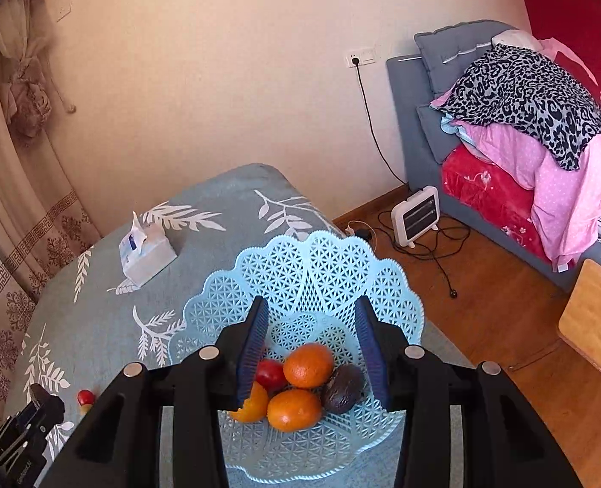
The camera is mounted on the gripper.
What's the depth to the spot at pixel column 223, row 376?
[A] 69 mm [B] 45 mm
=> A
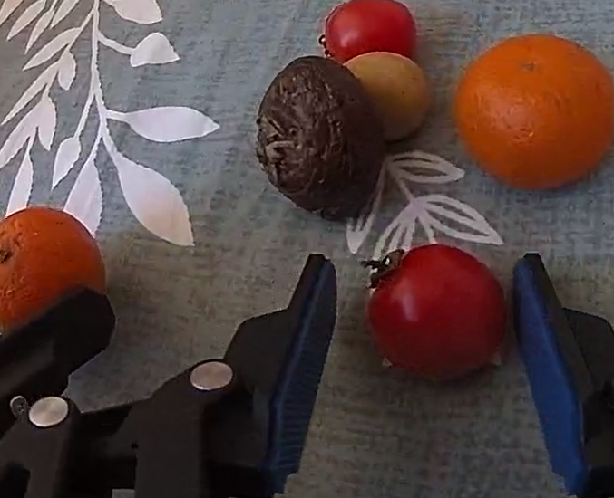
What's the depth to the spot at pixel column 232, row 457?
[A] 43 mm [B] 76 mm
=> B
